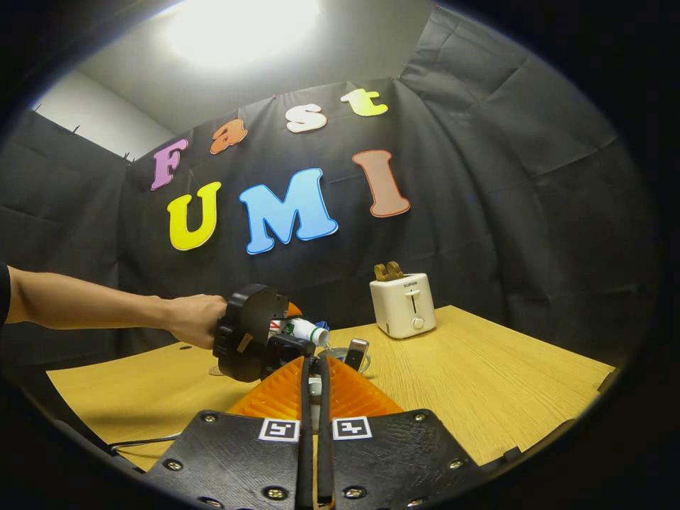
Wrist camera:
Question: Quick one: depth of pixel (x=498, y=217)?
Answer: It's roughly 68.4 cm from the lens.

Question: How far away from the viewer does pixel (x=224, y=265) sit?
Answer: The camera is 80.6 cm from pixel (x=224, y=265).

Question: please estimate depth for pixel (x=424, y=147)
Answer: 82.6 cm or so.

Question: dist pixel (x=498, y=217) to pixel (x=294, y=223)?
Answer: That's roughly 77.9 cm.

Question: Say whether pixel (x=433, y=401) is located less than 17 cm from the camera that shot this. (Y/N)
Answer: N.

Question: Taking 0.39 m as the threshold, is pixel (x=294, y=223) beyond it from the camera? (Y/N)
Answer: Y.

